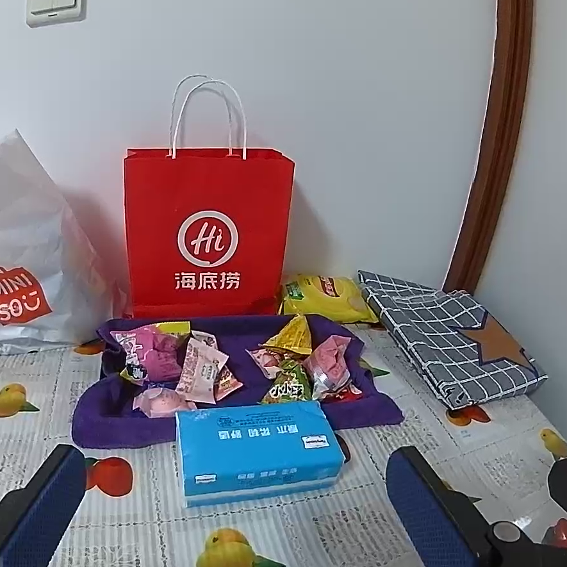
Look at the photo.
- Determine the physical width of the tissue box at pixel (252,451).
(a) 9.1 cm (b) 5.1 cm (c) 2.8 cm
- a
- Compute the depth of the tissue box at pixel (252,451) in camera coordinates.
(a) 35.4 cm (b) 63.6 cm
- a
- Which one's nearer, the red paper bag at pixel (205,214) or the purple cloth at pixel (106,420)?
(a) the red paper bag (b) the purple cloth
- b
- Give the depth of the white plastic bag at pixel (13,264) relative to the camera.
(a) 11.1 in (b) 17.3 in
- b
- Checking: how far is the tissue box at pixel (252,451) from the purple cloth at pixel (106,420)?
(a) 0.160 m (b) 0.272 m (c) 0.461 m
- a
